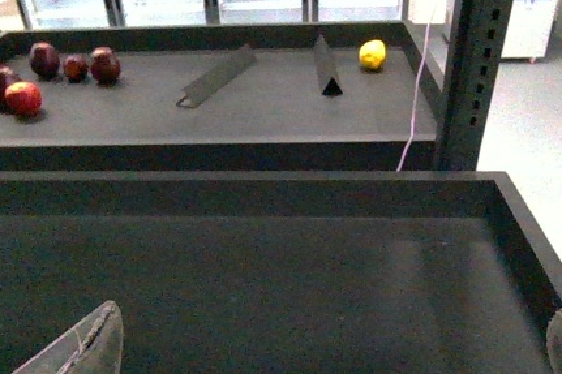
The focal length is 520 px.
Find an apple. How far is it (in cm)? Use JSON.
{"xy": [24, 98], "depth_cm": 112.7}
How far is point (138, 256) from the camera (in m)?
0.74
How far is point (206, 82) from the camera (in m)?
1.22
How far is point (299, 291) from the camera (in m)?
0.67
